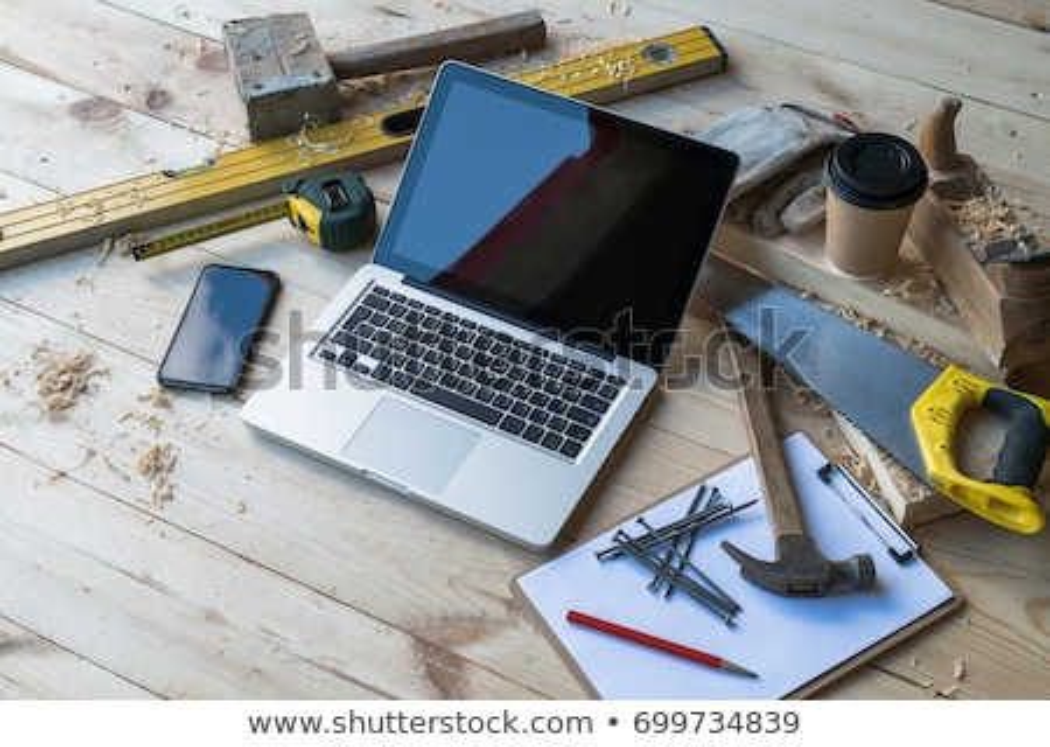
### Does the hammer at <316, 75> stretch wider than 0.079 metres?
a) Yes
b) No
a)

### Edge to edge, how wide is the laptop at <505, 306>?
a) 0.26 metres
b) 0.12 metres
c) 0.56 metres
a)

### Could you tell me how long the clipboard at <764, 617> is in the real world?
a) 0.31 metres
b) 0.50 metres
a)

